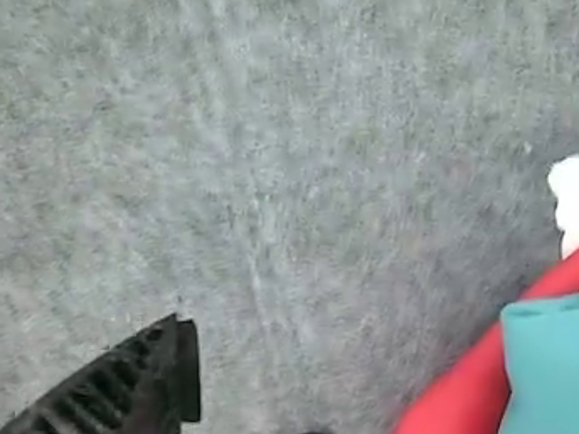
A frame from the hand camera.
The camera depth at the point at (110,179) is 221 millimetres.
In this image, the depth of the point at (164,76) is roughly 212 millimetres.
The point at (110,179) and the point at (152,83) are 31 millimetres apart.
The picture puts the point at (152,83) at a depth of 212 millimetres.
